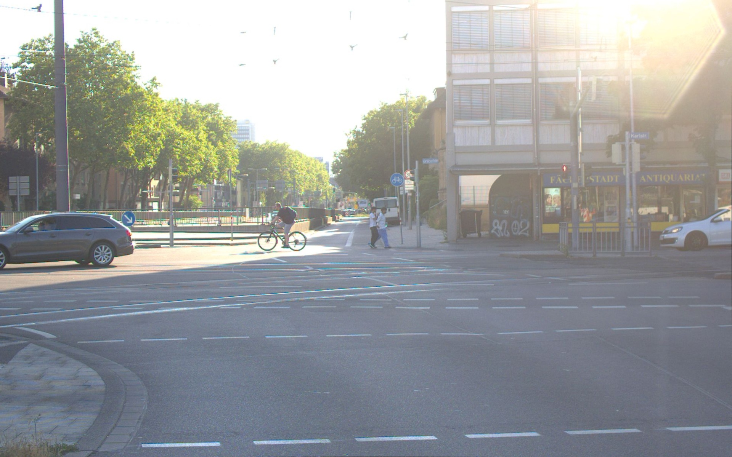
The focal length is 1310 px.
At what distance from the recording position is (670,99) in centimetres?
5278

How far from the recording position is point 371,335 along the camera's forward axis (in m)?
15.2

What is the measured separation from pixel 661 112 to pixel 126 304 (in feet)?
116

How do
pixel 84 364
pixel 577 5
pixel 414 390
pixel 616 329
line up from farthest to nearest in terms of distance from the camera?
pixel 577 5 → pixel 616 329 → pixel 84 364 → pixel 414 390

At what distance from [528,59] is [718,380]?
1757 inches

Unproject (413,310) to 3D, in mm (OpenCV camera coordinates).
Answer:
(723, 1246, 18990)

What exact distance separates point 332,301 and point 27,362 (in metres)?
8.46

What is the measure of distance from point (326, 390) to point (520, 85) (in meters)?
45.4

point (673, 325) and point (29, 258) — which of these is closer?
point (673, 325)

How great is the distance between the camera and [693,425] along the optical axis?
9.07 metres

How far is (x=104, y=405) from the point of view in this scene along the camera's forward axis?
984cm

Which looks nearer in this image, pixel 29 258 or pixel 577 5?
pixel 29 258

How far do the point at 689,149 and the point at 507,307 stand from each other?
37.1 metres

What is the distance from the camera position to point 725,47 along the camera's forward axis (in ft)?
169

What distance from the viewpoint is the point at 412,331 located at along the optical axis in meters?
15.8

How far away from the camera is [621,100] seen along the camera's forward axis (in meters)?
54.7

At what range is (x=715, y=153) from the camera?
50052 mm

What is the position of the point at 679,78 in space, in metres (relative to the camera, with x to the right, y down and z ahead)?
(13.12, -6.00, 54.30)

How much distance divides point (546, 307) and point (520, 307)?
0.37 metres

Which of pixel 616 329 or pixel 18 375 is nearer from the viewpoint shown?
pixel 18 375

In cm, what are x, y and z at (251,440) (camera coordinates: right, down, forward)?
(-73, 139, 845)

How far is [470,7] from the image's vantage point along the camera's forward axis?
55.1 m

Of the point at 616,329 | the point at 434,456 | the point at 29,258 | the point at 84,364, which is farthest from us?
the point at 29,258
